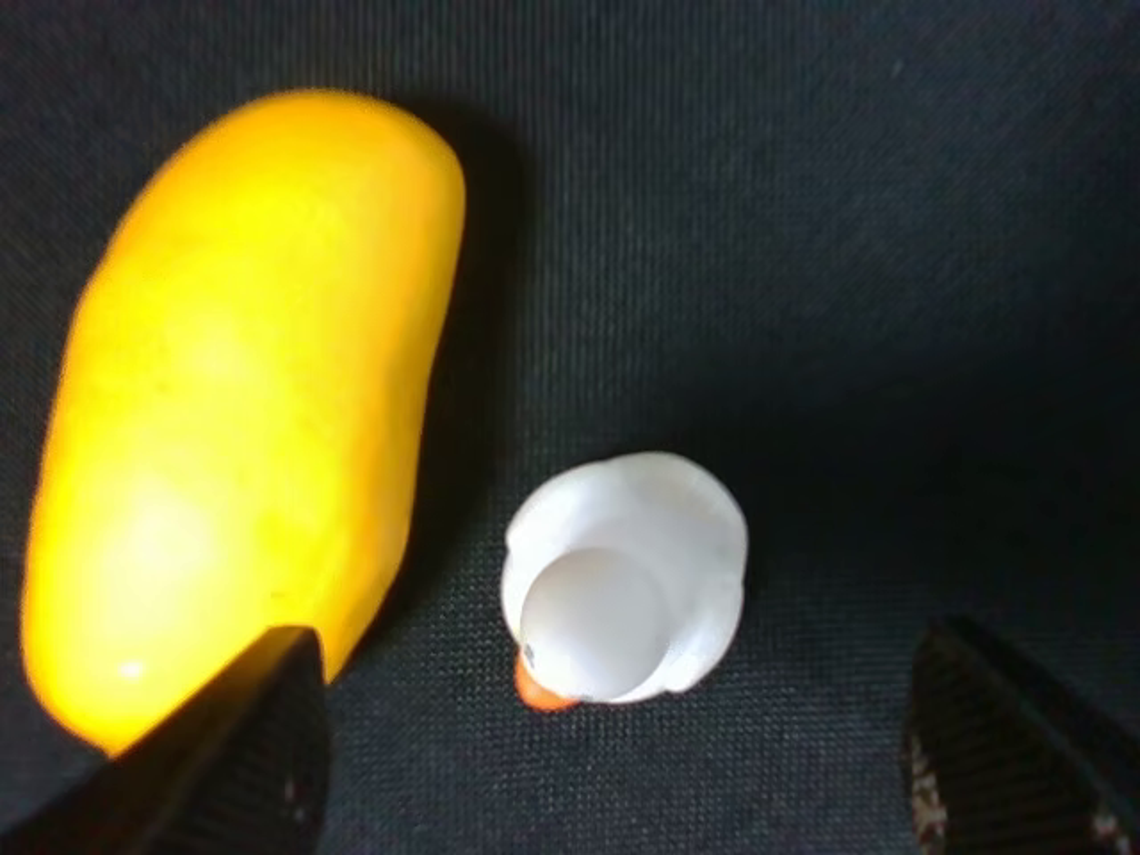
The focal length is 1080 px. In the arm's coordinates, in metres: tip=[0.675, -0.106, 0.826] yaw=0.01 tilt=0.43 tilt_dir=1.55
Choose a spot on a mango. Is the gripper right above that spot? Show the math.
Mango: pixel (234, 392)
Going straight down, the gripper lands at: (593, 622)
Error right in the picture ≈ -0.056 m
Error up in the picture ≈ 0.039 m
Picture right, in the arm's axes = (cos(yaw), sin(yaw)) = (cos(0.01), sin(0.01)) = (1.000, 0.010)
Picture up, in the arm's axes = (-sin(yaw), cos(yaw)) = (-0.010, 1.000)
Move = error right × picture right + error up × picture up = -0.056 × (1.000, 0.010) + 0.039 × (-0.010, 1.000) = (-0.056, 0.038) m
New position = tip + move = (0.675, -0.106) + (-0.056, 0.038) = (0.619, -0.068) m
Distance to move = √((-0.056)² + 0.038²) = 0.068 m
Lined up (within 0.02 m)? 0.068 ≥ 0.02, so no
